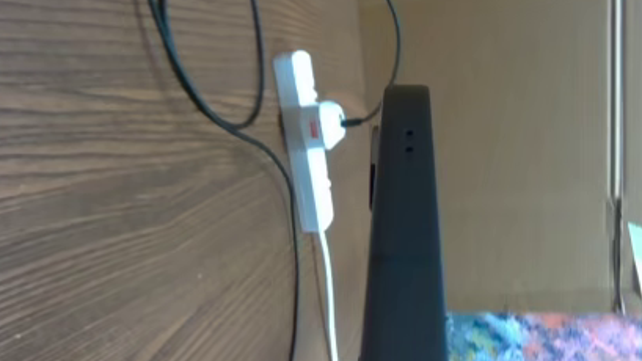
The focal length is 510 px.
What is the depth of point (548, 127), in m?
0.926
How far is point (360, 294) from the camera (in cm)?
85.6
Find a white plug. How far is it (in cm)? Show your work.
Position in the image: (311, 120)
Endpoints: (301, 50), (330, 223)
Size in pixels = √((330 − 301)² + (223 − 50)²) = 175 px
True size ≈ 20.8 cm
Depth = focal length × true size / size in pixels = 510 × 20.8 / 175 = 60.6 cm
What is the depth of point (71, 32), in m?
0.283
